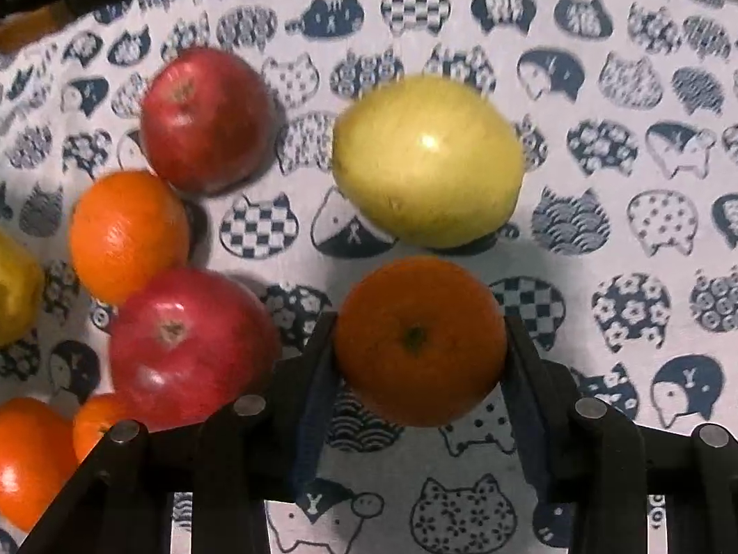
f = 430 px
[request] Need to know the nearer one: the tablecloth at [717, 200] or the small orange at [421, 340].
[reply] The small orange, by the look of it.
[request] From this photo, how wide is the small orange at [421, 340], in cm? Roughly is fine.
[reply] Around 4 cm, I'd say.
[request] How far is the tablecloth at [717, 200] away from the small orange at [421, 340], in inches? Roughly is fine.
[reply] 8 in or so.
